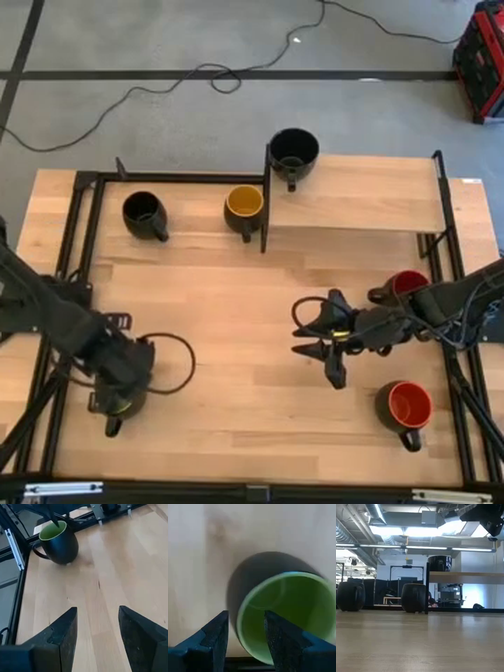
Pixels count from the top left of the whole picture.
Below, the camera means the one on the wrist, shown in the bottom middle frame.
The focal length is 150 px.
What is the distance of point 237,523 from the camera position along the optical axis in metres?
0.18

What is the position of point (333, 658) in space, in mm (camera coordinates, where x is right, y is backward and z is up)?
(23, -46, -20)

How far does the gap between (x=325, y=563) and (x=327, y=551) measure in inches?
0.65

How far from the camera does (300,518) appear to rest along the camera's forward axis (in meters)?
0.20

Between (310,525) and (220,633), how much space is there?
18.8cm

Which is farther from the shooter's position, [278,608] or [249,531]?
[278,608]

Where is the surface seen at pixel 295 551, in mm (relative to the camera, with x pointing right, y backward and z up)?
(57, -211, 48)

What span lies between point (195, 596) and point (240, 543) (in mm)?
95

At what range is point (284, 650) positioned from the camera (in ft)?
0.25

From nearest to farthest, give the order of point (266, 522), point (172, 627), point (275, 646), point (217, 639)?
point (217, 639), point (275, 646), point (266, 522), point (172, 627)

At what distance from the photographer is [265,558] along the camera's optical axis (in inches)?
8.08

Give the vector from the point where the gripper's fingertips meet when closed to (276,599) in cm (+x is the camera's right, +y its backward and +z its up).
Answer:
(3.8, -11.0, 0.3)

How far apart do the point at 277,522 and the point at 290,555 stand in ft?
0.15

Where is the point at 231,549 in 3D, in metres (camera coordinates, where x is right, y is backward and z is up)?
(-0.027, -0.193, 0.050)

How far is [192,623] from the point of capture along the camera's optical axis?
0.713 ft

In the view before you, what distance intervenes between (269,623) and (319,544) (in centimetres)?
16.3

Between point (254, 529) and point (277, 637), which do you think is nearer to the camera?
point (277, 637)

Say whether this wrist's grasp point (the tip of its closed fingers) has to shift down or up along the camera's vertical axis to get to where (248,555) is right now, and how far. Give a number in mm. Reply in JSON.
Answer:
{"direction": "up", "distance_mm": 63}

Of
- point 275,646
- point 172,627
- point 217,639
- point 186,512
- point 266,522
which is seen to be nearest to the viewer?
point 217,639

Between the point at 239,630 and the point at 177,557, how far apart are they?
5.30 inches

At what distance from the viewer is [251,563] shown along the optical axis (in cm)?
20.3

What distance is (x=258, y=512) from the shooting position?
7.30 inches

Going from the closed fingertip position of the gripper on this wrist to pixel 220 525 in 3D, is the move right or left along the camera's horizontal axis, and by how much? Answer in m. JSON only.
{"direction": "left", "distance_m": 0.034}

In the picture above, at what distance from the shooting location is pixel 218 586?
20.6 cm

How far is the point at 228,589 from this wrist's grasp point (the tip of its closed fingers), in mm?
106

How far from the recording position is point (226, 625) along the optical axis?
8.6 centimetres
